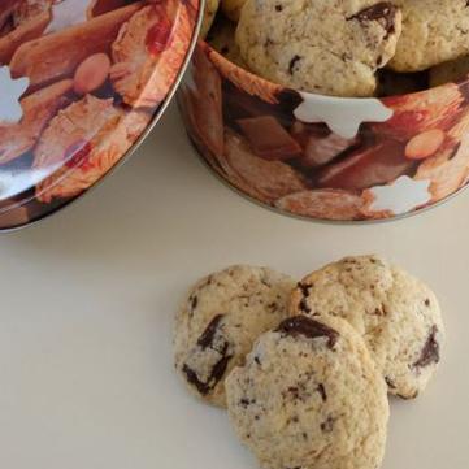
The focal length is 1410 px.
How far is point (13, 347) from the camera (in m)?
0.566
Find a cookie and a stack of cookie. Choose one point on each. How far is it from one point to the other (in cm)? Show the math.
Cookie: at (312, 407), depth ≈ 49.9 cm
Stack of cookie: at (311, 363), depth ≈ 50.1 cm
Offset in the image plane ≈ 1.5 cm
Depth offset = 50.1 − 49.9 = 0.2 cm
Total distance = √(offset in the image plane² + depth offset²) = √(1.5² + 0.2²) = 1.5 cm
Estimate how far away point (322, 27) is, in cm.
54.6
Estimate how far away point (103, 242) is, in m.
0.600
